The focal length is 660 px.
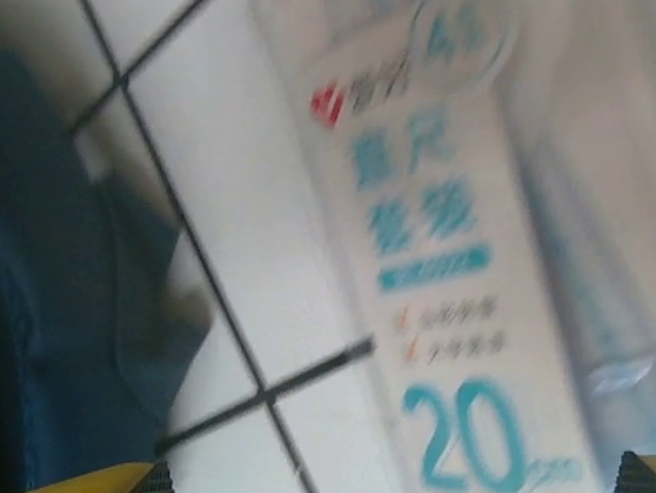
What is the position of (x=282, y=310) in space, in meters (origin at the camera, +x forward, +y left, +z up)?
(0.174, 0.012, -0.017)

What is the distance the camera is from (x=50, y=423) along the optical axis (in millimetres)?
165

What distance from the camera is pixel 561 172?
129 millimetres

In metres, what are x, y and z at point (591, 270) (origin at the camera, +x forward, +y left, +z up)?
(0.128, -0.053, -0.005)

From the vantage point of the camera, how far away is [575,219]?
12.8 cm

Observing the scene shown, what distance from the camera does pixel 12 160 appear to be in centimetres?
16.6

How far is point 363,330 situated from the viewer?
0.16m

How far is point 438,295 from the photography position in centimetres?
14.8

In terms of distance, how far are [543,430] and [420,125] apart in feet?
0.23

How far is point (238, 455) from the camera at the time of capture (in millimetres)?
190

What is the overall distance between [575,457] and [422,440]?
3.6cm

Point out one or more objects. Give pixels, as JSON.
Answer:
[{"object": "clear packet", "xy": [463, 278]}]

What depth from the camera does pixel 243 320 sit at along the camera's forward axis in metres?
0.18

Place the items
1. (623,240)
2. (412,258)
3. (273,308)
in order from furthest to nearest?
(273,308) > (412,258) > (623,240)

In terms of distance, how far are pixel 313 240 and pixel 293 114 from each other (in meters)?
0.03

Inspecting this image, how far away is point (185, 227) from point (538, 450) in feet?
0.36

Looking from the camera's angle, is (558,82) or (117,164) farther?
(117,164)

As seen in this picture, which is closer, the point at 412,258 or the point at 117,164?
the point at 412,258
